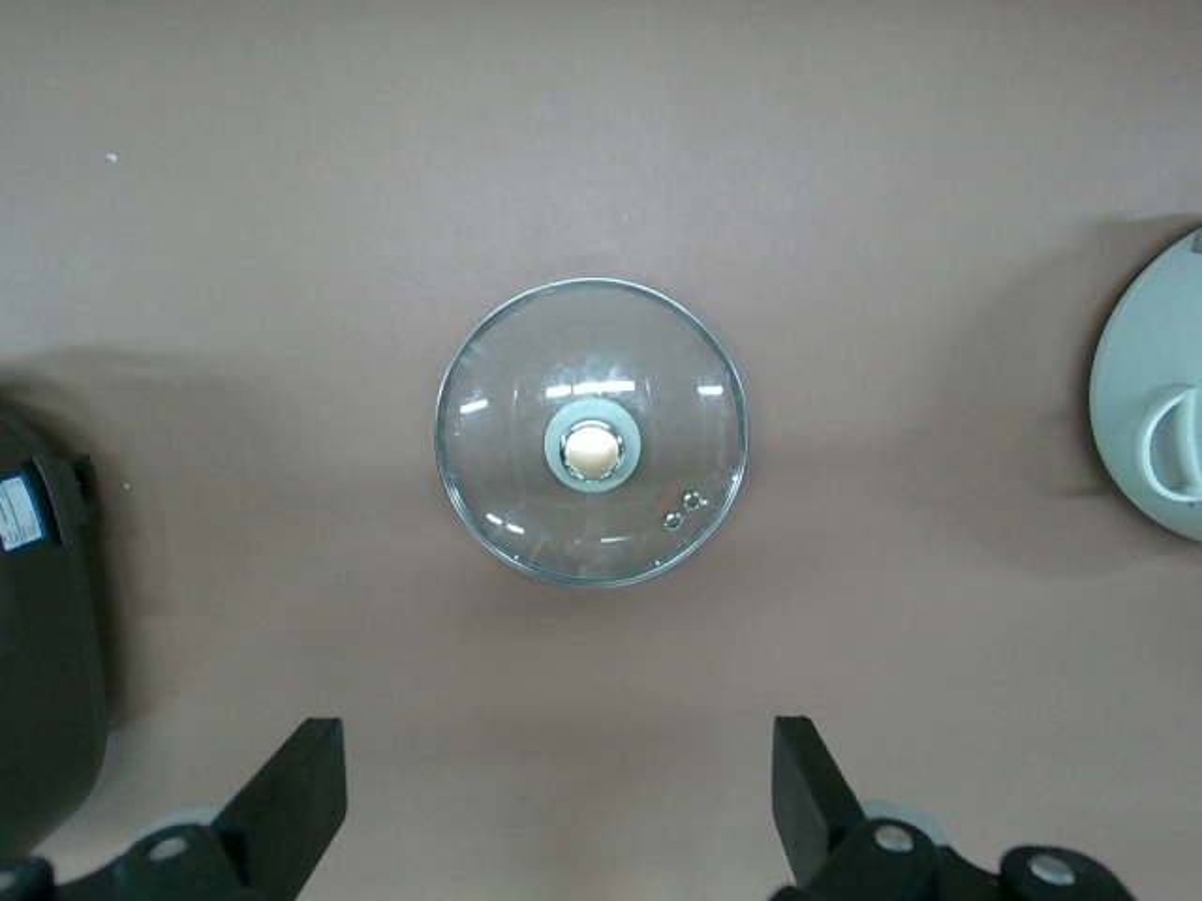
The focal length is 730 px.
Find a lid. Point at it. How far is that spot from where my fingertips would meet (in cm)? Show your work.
Where the fingertips would meet: at (561, 733), depth ≈ 16.4 cm
Lid: at (590, 440), depth ≈ 54.0 cm
Ahead = object depth − fingertip depth = 54.0 − 16.4 = 37.6 cm
Right of the fingertips ≈ -0.2 cm
Down from the fingertips ≈ -7.6 cm
Straight-line distance = √(ahead² + right² + down²) = √(37.6² + (-0.2)² + (-7.6)²) = 38.4 cm
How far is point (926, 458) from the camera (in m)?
0.572
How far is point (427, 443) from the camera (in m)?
0.572
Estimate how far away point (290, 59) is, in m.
0.520
